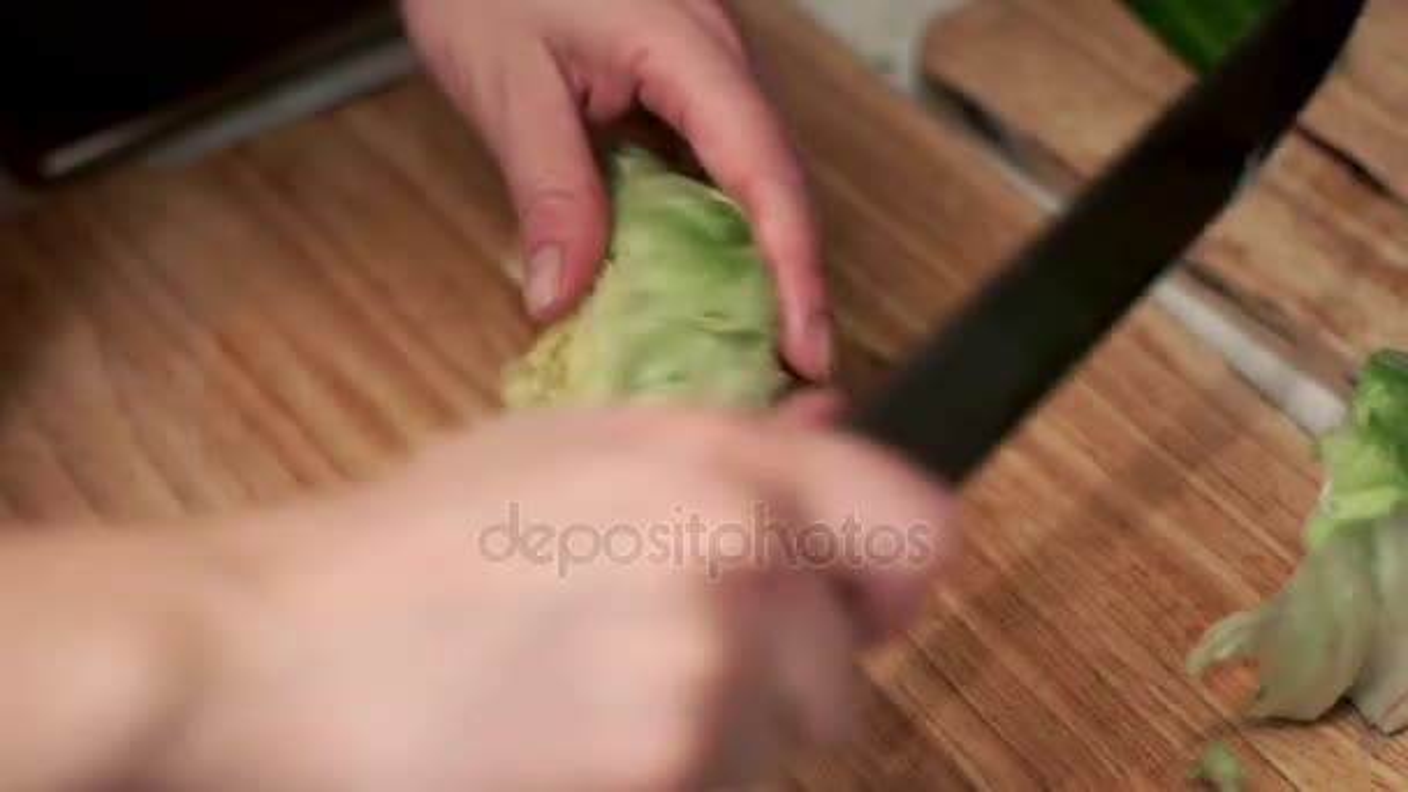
**Question:** the green cabbage at column 663, row 306 further than 1m from cam
Yes or no?
**Answer:** No.

**Question:** If you measured straight from pixel column 1406, row 311 to the green cabbage at column 663, row 306 with a ruler, what would you get? No need to be exact. Answer in a sentence.
**Answer:** Going straight from pixel column 1406, row 311 to the green cabbage at column 663, row 306 covers 0.19m.

**Question:** Does pixel column 346, row 59 appear deeper in the image than pixel column 858, row 619? Yes or no?
**Answer:** Yes.

**Question:** the camera and pixel column 1406, row 311 less than 0.4m apart? Yes or no?
**Answer:** No.

**Question:** Tell me how far it is between pixel column 858, row 619 and pixel column 1020, row 327. No need to be exact. Answer in a sentence.
**Answer:** Going straight from pixel column 858, row 619 to pixel column 1020, row 327 covers 0.08m.

